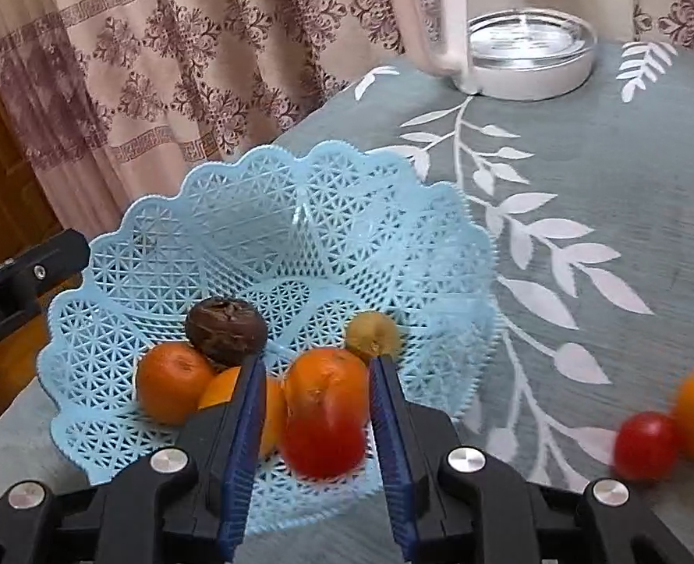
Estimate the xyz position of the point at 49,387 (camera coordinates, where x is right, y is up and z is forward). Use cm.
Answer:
(-13.0, -4.9, 18.0)

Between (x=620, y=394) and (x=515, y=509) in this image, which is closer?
(x=515, y=509)

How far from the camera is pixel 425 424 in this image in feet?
0.307

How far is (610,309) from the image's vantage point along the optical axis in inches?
8.45

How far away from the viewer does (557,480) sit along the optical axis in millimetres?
167

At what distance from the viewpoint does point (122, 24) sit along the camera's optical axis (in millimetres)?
958

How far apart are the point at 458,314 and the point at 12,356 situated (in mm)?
1751

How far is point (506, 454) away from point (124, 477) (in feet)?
0.513

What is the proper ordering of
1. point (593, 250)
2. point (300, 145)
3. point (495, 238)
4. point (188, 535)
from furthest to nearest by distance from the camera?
point (300, 145), point (495, 238), point (593, 250), point (188, 535)

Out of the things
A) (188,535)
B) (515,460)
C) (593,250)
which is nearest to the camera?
(188,535)

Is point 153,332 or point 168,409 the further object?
point 153,332

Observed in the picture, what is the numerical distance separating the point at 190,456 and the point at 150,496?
0.040 ft

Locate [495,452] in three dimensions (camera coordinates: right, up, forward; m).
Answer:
(0.062, -0.071, 0.183)

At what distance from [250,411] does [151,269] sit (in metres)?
0.193

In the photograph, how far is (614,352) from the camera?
19.9cm

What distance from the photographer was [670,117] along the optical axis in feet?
0.996

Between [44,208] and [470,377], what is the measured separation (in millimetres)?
1816

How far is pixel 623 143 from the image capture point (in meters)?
0.297

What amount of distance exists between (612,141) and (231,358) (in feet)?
0.964

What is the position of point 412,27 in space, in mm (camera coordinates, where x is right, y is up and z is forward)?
(54, 199, 340)

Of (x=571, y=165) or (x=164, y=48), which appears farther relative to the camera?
(x=164, y=48)

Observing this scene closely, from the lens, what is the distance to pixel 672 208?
24.4 centimetres

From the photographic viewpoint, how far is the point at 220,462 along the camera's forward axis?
3.14 inches
